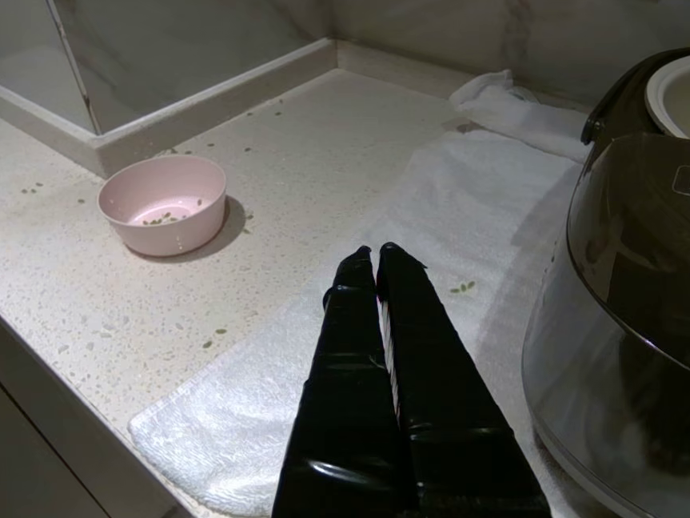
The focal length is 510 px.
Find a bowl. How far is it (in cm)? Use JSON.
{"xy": [162, 203], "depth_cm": 53.4}
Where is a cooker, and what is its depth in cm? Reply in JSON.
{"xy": [689, 333], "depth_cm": 17.8}
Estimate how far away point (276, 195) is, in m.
0.549
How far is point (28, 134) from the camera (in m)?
0.660
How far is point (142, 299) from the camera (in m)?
0.442
